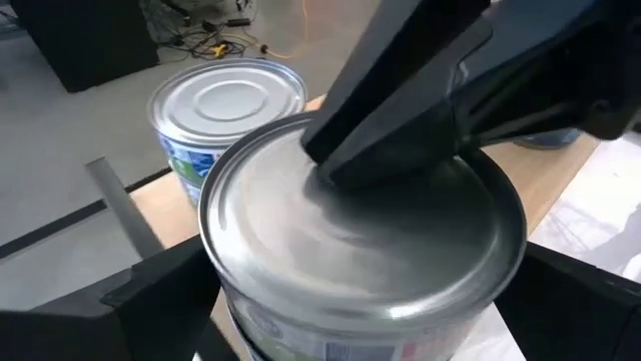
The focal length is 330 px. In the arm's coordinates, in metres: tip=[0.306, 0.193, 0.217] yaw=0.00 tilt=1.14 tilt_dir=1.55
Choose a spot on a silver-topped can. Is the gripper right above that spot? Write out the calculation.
Silver-topped can: pixel (361, 252)
Spot straight below the gripper: (353, 240)
Error right in the picture ≈ -0.002 m
Error up in the picture ≈ -0.021 m
Picture right, in the arm's axes = (cos(yaw), sin(yaw)) = (cos(0.00), sin(0.00)) = (1.000, 0.000)
Picture up, in the arm's axes = (-sin(yaw), cos(yaw)) = (0.000, 1.000)
Move = error right · picture right + error up · picture up = -0.002 · (1.000, 0.000) + (-0.021) · (0.000, 1.000) = (-0.002, -0.021) m
New position = tip + move = (0.306, 0.193) + (-0.002, -0.021) = (0.304, 0.172) m
Length of the move = √((-0.002)² + (-0.021)²) = 0.021 m
Lined up (within 0.02 m)? 0.021 ≥ 0.02, so no
